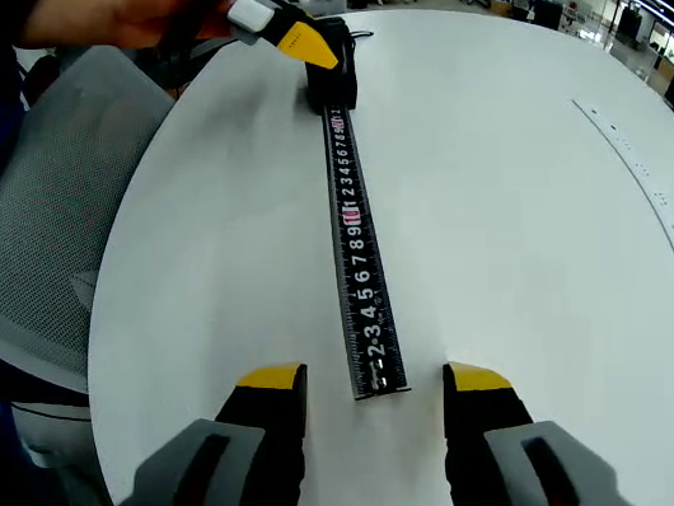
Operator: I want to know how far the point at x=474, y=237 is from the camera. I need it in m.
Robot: Roughly 0.155 m from the viewpoint.
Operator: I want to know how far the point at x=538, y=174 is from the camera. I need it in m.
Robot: Roughly 0.168 m from the viewpoint.
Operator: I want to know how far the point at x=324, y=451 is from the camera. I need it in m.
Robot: Roughly 0.116 m from the viewpoint.
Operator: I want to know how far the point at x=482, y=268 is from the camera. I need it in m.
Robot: Roughly 0.145 m from the viewpoint.
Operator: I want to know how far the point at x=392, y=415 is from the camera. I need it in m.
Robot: Roughly 0.120 m from the viewpoint.
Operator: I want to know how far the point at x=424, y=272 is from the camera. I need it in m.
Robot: Roughly 0.151 m from the viewpoint.
